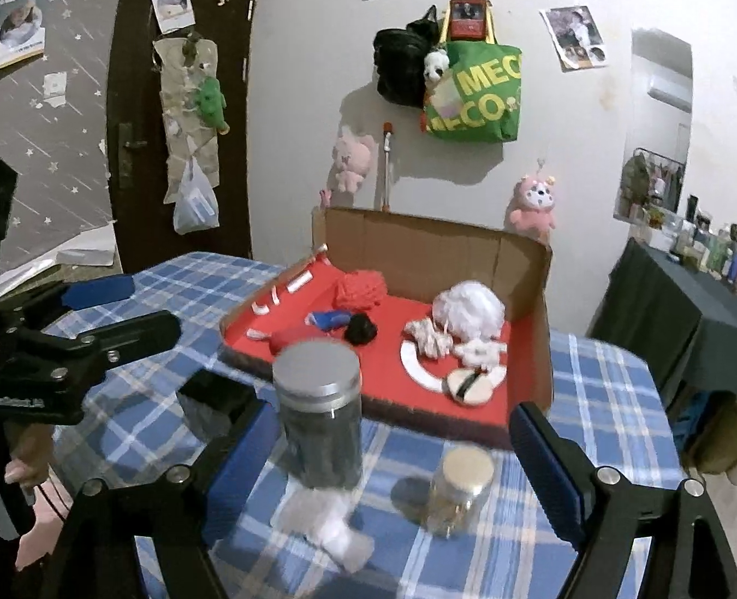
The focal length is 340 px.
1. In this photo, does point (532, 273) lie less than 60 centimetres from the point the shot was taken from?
Yes
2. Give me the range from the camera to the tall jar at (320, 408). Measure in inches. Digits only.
7.6
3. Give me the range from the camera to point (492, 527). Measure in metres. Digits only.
0.212
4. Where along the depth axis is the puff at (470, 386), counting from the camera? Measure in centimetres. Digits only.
34.6
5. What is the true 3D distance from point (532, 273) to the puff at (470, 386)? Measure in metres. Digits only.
0.211
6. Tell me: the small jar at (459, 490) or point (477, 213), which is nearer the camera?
small jar at (459, 490)
